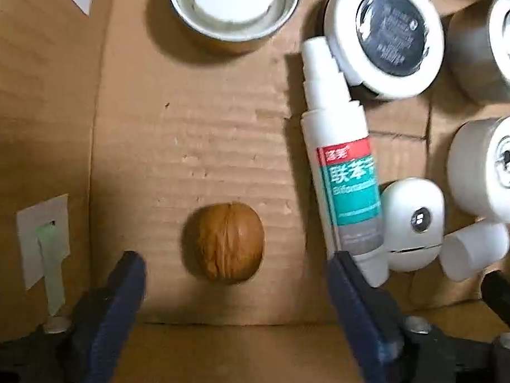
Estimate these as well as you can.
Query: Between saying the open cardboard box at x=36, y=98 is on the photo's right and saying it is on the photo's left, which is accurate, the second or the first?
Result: the second
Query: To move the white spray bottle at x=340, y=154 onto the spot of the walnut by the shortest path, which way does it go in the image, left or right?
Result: left
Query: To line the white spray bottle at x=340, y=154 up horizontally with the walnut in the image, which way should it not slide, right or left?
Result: right
